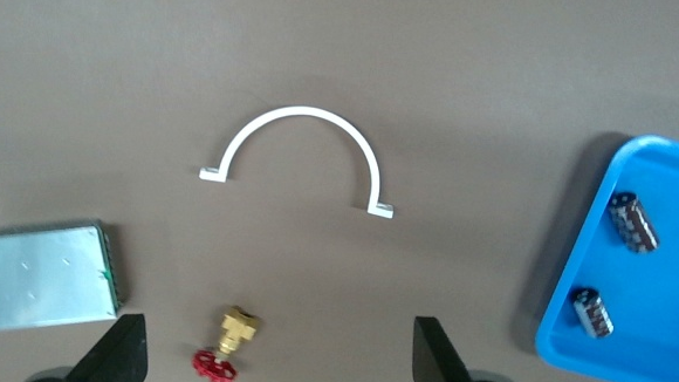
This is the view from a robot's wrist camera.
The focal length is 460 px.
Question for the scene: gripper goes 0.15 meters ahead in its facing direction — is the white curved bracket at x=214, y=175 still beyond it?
Yes.
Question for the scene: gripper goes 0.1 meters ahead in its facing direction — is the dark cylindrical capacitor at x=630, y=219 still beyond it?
Yes.
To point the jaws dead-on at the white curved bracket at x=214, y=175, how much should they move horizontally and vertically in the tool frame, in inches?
It's 3.2 inches to the left and 1.2 inches up.
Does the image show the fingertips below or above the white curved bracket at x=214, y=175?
The fingertips appear below the white curved bracket at x=214, y=175 in the image.
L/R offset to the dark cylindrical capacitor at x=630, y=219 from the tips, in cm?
Close to 33.8 centimeters to the right.
